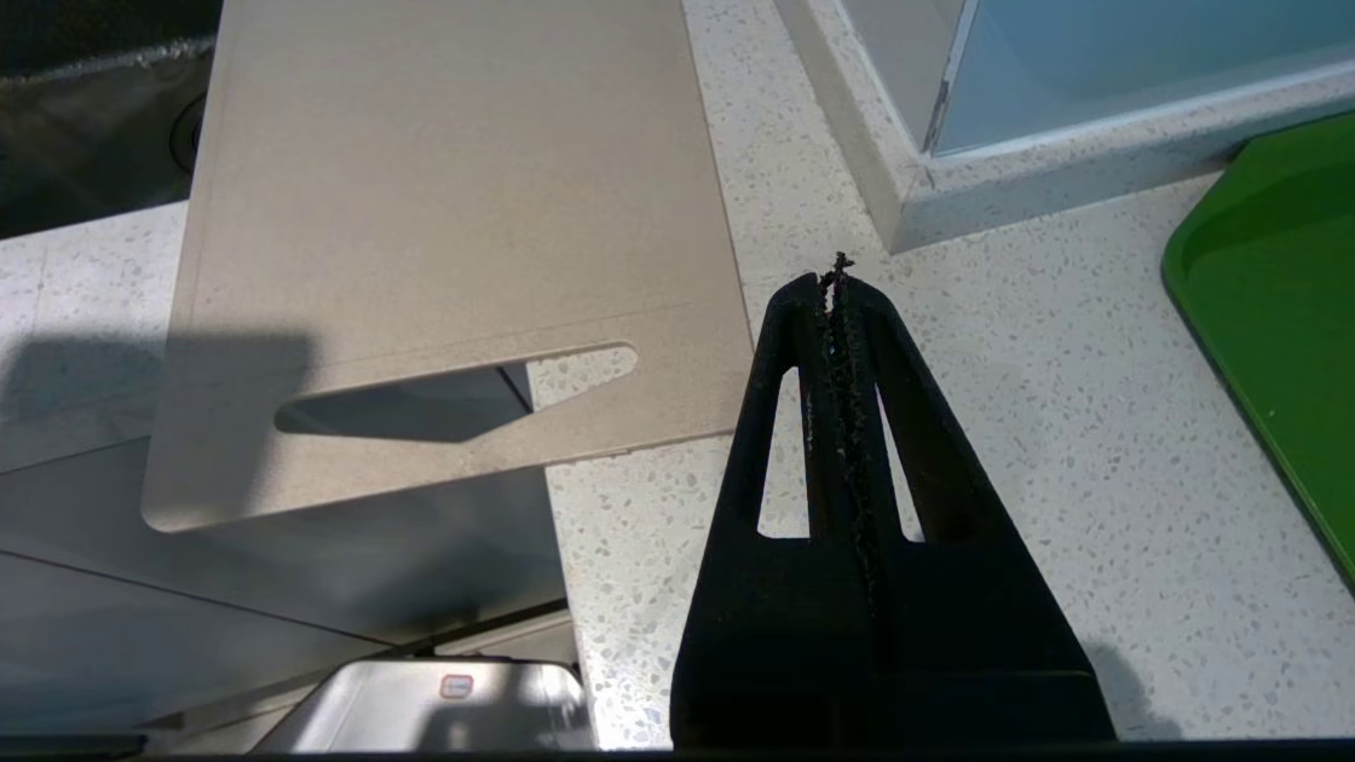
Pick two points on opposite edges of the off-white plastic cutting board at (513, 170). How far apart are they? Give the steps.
Real size ≈ 26.8 cm
Opposite edges: (185, 229), (708, 135)
Size in pixels = √((708 - 185)² + (229 - 135)²) = 531 px
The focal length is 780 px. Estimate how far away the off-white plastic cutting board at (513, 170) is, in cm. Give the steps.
Depth = focal length × real size / size in pixels = 780 × 26.8 / 531 = 39.4 cm
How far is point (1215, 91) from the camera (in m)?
0.35
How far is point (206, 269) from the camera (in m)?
0.38
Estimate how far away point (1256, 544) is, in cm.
29.8
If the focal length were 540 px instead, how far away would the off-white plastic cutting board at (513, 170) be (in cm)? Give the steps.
Depth = focal length × real size / size in pixels = 540 × 26.8 / 531 = 27.3 cm
